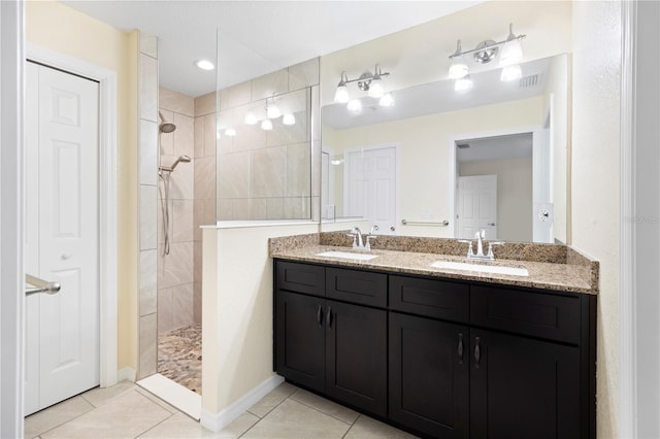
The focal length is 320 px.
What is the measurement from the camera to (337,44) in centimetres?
237

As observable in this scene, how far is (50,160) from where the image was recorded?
189 centimetres

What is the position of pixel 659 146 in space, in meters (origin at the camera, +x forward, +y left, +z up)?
(0.71, -0.74, 0.16)

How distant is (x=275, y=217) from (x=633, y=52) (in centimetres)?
206

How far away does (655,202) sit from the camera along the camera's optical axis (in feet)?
2.35

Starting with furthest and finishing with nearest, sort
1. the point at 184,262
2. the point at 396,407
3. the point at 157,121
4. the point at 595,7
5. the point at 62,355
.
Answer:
the point at 184,262
the point at 157,121
the point at 62,355
the point at 396,407
the point at 595,7

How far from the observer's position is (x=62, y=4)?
192cm

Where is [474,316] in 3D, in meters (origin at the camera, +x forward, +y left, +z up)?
(1.40, -0.64, -0.43)

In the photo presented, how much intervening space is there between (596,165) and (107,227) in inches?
104

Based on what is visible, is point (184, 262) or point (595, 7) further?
point (184, 262)

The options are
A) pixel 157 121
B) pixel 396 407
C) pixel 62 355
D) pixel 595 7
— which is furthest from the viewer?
pixel 157 121

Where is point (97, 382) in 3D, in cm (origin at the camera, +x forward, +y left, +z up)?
(212, 156, -110)

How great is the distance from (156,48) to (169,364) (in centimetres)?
240

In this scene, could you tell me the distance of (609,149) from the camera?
966mm

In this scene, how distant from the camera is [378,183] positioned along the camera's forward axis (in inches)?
91.1

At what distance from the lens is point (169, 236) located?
124 inches

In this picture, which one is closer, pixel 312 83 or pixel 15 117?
pixel 15 117

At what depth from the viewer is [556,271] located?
149cm

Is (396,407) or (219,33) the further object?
(219,33)

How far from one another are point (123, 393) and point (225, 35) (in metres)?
2.51

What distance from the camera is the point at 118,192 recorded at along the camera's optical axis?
217 centimetres

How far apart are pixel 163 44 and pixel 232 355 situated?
2.28 m

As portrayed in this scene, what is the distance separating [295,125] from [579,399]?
2.34 m
